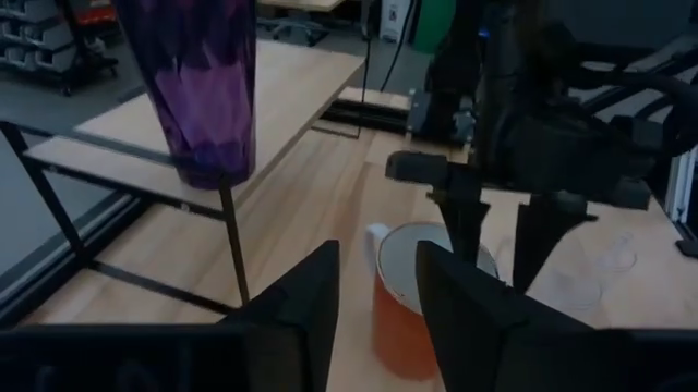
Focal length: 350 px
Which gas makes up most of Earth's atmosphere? Nitrogen makes up most of it, at about 78 percent.
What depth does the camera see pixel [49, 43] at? 102.0 inches
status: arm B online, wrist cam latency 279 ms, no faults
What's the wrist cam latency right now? 279 ms
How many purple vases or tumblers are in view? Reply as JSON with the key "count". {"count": 1}
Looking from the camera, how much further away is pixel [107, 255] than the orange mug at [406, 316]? 5.9 inches
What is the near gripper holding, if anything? It doesn't look like it's holding anything yet.
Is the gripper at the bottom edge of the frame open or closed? It's open, with a clear gap between the two fingers.
